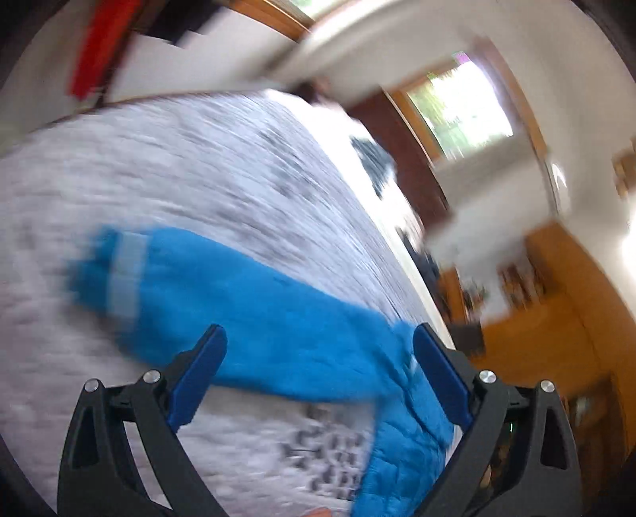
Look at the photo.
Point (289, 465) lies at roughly 22.1cm from the camera.
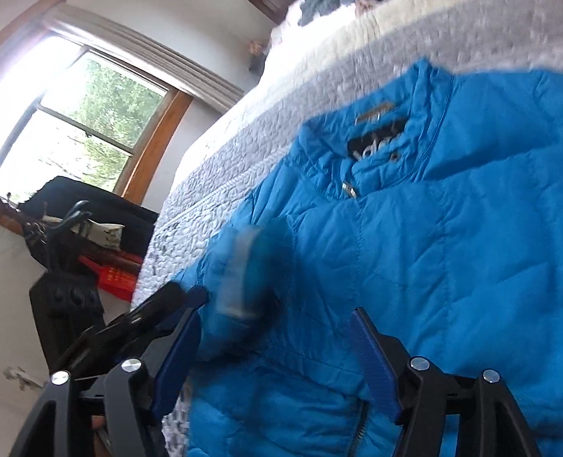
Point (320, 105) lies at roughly 31.6cm from the camera.
